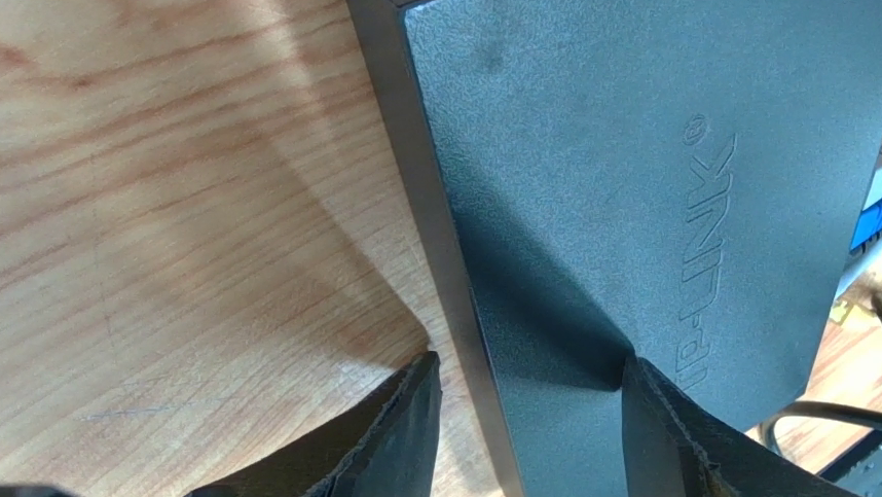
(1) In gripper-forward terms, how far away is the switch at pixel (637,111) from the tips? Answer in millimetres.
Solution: 7 mm
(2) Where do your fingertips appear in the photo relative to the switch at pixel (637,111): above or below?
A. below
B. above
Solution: A.
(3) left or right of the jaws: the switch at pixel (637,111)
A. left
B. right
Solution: B.
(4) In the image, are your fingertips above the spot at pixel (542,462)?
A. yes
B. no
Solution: A.
